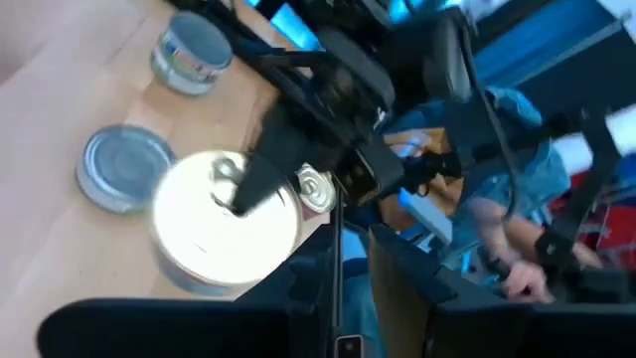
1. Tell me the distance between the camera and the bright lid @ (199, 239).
17.7 cm.
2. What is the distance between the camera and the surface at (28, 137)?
27.6 cm.
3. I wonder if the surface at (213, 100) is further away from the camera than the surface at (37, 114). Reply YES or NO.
YES.
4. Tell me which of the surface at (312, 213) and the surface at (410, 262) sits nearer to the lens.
The surface at (410, 262).
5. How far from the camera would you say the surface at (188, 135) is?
39.6 cm.
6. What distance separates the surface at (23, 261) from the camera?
23.8 cm.
